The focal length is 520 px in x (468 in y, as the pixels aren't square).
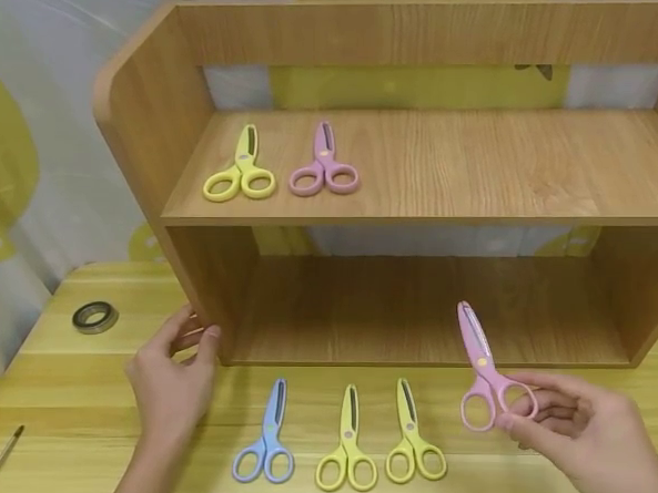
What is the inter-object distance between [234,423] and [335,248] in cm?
29.8

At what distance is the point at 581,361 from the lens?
58.6 centimetres

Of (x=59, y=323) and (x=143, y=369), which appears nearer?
(x=143, y=369)

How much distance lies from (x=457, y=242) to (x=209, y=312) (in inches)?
13.90

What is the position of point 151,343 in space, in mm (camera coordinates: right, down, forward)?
(-172, 107, 531)

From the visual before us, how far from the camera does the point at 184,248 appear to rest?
1.727 feet

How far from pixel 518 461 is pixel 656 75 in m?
0.465

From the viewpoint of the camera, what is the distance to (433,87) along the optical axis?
0.559 m

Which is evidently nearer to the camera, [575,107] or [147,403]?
[147,403]

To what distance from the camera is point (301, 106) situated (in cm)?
60.7

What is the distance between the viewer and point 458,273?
71.7 centimetres

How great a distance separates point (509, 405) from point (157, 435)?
0.312 m

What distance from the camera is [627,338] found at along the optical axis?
60.4 cm

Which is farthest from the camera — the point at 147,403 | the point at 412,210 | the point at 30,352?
the point at 30,352

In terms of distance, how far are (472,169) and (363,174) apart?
102 mm

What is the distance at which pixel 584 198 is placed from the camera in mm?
435

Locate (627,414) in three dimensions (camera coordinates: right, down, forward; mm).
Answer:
(215, 134, 347)

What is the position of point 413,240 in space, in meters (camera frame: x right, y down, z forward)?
(0.119, -0.009, 0.733)

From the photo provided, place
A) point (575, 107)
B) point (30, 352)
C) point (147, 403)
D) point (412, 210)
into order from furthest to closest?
1. point (30, 352)
2. point (575, 107)
3. point (147, 403)
4. point (412, 210)

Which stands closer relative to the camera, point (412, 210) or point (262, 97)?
point (412, 210)

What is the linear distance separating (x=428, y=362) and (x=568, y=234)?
277mm

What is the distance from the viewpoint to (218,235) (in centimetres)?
62.5

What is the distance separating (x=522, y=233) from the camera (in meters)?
0.700
